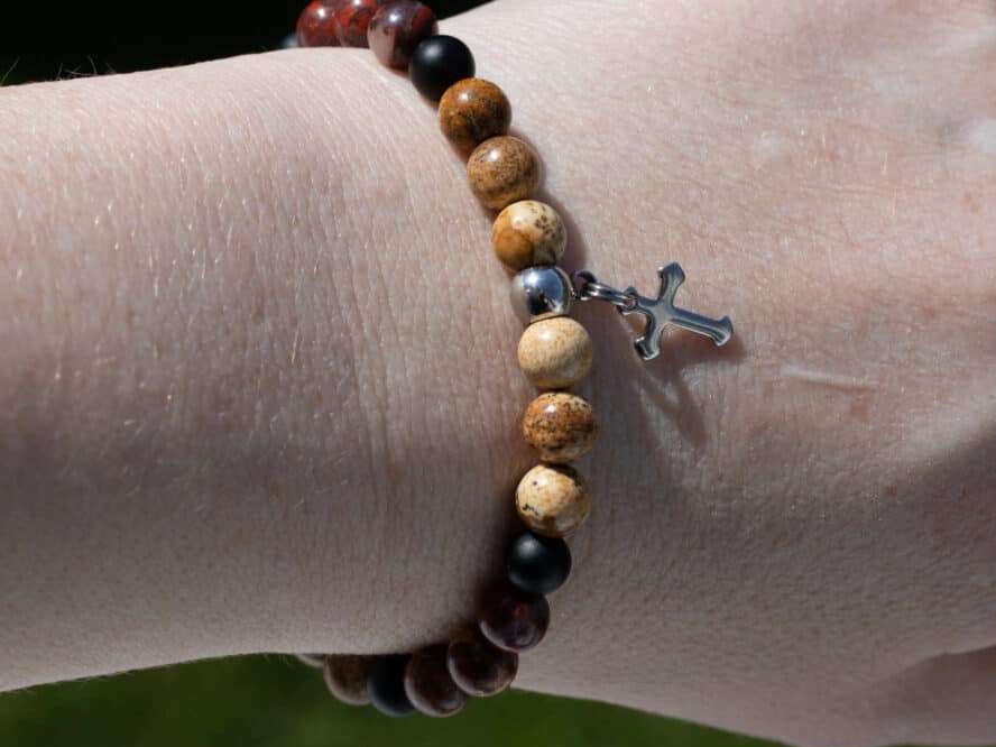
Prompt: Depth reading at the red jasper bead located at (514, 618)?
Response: Its depth is about 22.1 cm.

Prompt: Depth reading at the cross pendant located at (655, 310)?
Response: Its depth is about 22.2 cm.

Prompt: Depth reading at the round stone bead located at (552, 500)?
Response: Its depth is about 21.7 cm.

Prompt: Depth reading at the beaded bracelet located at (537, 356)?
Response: Its depth is about 21.6 cm.

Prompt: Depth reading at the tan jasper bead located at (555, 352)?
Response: Its depth is about 21.6 cm.

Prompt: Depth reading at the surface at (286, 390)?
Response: Its depth is about 20.9 cm.

